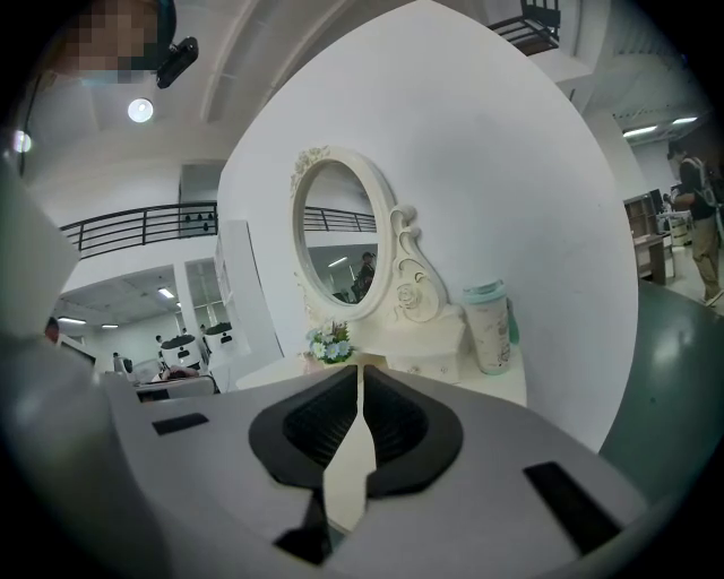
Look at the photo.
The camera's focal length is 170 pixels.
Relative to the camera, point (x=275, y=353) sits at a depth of 129.6 centimeters.
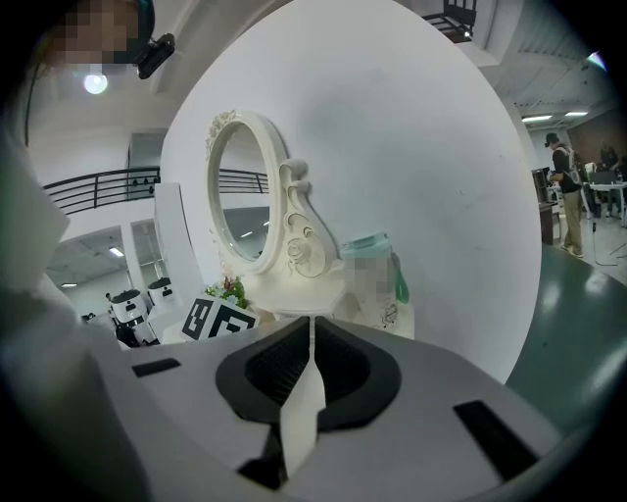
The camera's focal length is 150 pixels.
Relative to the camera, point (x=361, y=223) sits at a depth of 32.7 centimeters.
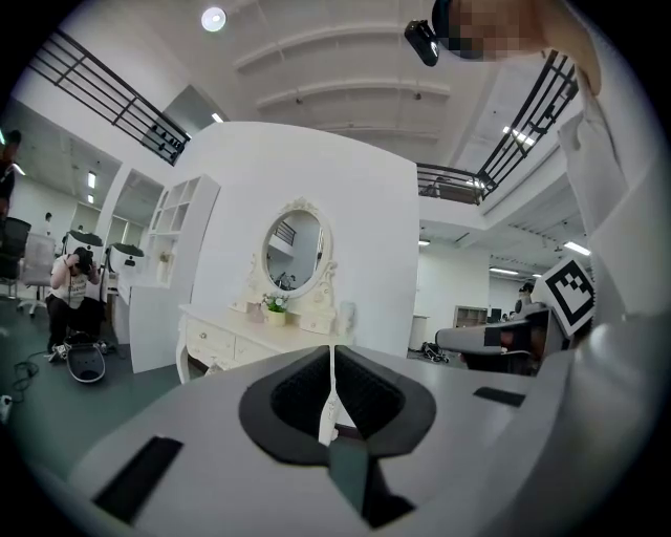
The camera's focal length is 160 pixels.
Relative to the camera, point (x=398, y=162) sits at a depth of 103.5 centimeters.
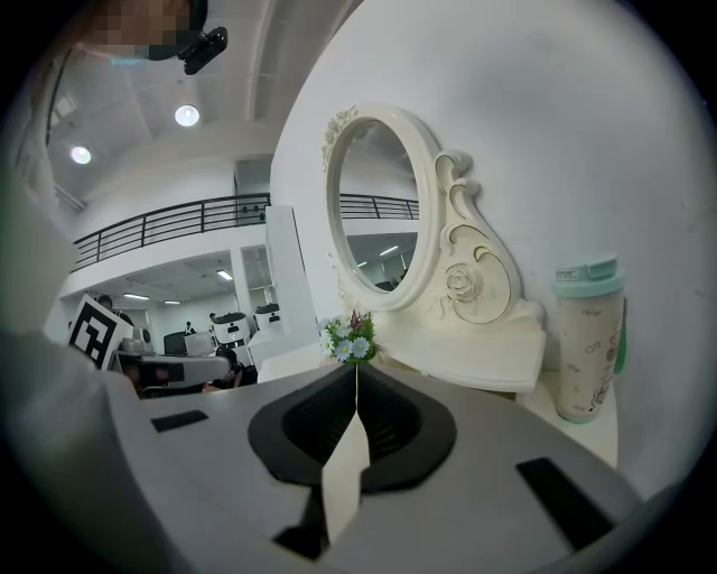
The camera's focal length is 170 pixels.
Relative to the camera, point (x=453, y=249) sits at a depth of 28.0 centimeters.
